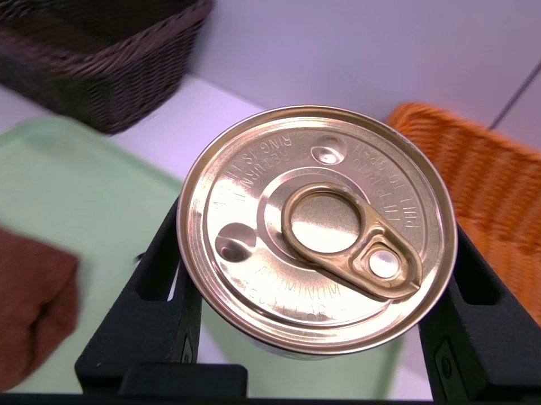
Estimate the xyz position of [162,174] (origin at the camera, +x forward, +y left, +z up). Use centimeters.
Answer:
(33.0, 9.7, 2.5)

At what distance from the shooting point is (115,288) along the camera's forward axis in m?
0.26

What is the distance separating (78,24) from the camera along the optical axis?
469mm

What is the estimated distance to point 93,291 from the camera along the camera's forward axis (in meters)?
0.26

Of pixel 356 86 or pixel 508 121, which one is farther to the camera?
pixel 356 86

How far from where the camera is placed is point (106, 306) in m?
0.25

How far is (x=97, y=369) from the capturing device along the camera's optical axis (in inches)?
2.63

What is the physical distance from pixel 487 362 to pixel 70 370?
23.7 cm

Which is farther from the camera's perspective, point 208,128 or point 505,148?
point 208,128

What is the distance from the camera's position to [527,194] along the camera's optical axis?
12.97 inches

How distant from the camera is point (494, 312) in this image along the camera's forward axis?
7.9 centimetres

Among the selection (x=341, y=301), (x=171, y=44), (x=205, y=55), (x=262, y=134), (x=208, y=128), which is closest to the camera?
(x=341, y=301)

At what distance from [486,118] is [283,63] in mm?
207

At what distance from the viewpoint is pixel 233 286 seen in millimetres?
80

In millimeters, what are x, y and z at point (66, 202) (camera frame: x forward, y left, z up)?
(305, 171, 0)

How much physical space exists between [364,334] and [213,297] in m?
0.03

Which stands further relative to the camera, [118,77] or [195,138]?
[195,138]

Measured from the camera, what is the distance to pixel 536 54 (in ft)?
0.94

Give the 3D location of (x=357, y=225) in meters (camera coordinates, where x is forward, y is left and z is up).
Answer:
(0.088, -0.021, -0.005)

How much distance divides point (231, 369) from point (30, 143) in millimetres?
358

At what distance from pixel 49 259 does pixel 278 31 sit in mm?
300

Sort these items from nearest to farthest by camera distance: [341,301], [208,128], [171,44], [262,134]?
[341,301] → [262,134] → [171,44] → [208,128]

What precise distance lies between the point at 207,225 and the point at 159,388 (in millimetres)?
36
